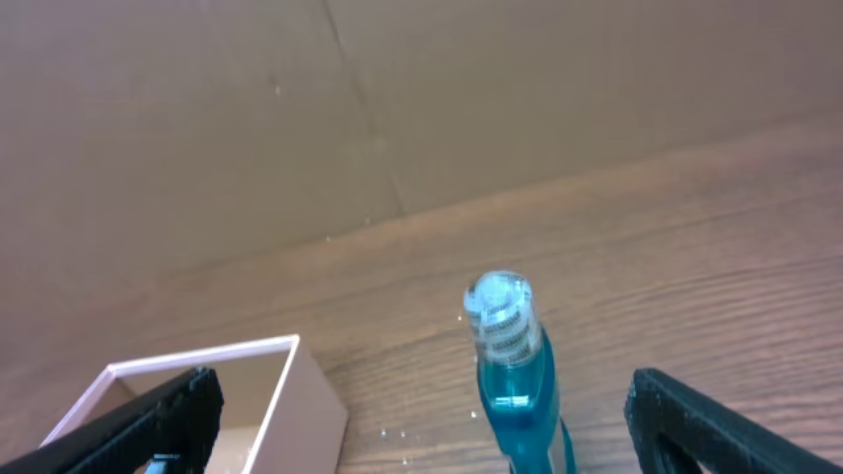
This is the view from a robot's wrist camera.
Operator: Please find the distance between the bottle at (x=516, y=368) and the gripper's fingertips. Use cm. Digits only.
Robot: 12.0
